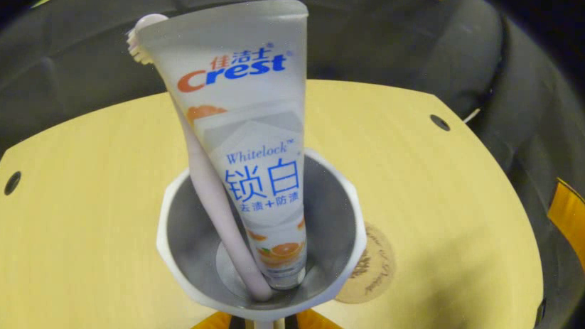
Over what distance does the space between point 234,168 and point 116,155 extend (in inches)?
11.51

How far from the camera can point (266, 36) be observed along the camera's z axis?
0.05 metres

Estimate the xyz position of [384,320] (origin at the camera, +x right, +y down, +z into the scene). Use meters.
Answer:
(0.097, 0.159, 0.155)

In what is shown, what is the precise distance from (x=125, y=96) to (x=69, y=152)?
0.23m

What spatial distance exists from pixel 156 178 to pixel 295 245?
0.714ft

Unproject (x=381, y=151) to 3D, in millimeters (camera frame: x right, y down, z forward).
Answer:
(134, -26, 325)

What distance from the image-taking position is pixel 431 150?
1.193 ft

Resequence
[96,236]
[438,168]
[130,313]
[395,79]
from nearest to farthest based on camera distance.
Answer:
1. [130,313]
2. [96,236]
3. [438,168]
4. [395,79]

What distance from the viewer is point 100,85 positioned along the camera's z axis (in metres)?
0.36

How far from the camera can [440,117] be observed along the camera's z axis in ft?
1.57

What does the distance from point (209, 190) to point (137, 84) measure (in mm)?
509

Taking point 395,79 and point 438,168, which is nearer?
point 438,168

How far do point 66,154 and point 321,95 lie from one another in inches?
18.52

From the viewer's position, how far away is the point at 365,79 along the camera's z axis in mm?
567

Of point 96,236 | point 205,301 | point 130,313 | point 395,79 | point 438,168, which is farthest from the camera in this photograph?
point 395,79

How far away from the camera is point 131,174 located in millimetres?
233

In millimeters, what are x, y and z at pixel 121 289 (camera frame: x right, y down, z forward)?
(-156, 126, 135)

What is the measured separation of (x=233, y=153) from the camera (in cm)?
6.5

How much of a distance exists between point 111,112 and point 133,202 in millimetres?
256

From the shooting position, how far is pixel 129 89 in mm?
405

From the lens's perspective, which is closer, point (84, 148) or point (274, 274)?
point (274, 274)

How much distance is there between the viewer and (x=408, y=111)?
44.6 centimetres

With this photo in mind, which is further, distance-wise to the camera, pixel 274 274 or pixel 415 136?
pixel 415 136
